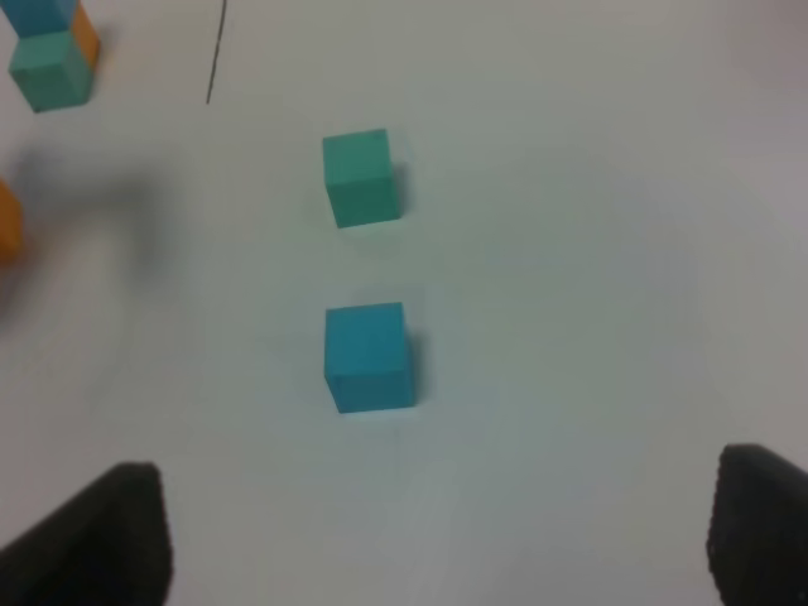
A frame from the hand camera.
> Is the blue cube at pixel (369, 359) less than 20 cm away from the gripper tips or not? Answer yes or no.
No.
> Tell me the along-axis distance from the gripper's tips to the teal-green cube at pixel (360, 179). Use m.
0.350 m.
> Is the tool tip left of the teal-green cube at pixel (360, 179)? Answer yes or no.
No.
